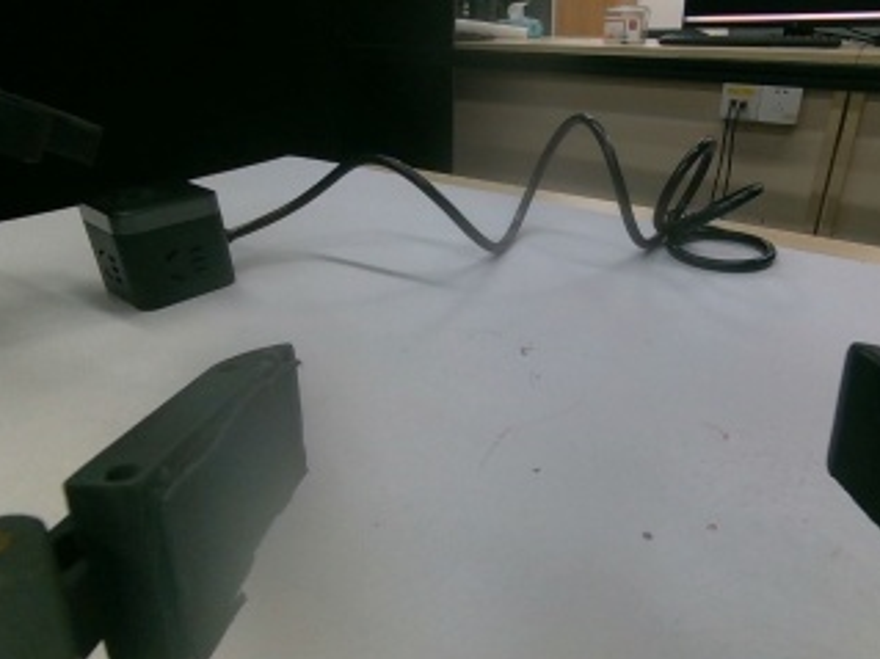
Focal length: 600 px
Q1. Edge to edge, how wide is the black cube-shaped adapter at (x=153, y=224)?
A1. 75mm

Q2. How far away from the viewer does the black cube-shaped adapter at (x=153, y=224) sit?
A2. 324mm

